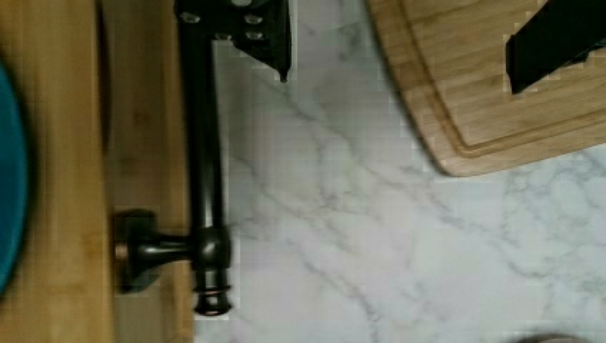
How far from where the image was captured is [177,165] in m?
0.357

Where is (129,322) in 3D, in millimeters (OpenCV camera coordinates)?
(-109, 94, 269)

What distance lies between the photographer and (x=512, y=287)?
347 mm

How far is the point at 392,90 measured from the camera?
35.9 cm

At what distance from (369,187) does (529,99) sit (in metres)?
0.138

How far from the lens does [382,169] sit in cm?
35.9

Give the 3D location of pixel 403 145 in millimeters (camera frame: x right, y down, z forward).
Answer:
(76, -18, 357)

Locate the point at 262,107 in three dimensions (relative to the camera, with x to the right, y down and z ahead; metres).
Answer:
(-0.040, -0.050, 0.370)

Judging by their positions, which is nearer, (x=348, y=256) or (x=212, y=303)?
(x=212, y=303)

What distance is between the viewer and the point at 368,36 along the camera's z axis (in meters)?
0.362

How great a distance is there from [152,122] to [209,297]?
0.135 m

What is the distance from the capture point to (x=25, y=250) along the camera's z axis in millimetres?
245

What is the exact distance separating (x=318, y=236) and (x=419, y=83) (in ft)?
0.480

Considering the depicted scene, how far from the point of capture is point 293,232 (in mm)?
365

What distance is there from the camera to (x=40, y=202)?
0.245 m

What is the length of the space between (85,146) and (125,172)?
4.1cm

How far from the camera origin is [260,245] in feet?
1.205

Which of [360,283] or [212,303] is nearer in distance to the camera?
[212,303]

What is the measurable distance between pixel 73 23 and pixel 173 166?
134 mm

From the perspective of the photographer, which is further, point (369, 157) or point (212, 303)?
point (369, 157)

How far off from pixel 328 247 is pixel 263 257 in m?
0.054
